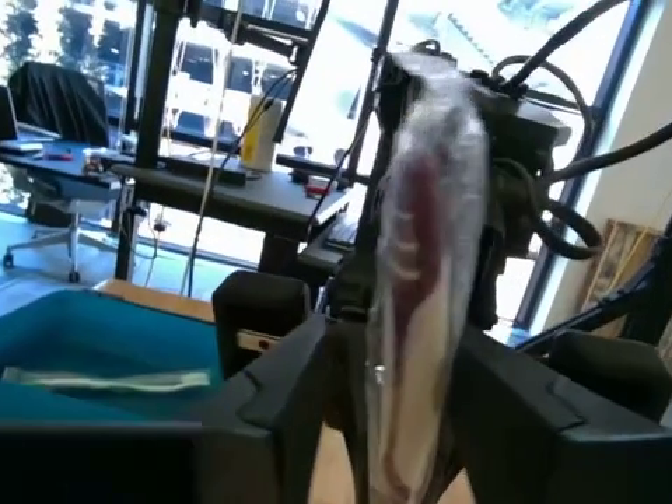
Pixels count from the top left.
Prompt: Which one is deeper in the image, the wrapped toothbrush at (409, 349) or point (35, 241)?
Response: Point (35, 241).

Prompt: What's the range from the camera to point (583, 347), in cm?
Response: 17.4 centimeters.

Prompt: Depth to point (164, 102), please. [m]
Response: 0.973 meters.

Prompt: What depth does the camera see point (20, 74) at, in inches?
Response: 95.1 inches.

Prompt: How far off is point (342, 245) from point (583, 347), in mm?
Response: 834 millimeters.

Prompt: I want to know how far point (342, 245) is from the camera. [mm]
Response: 1002 millimeters.

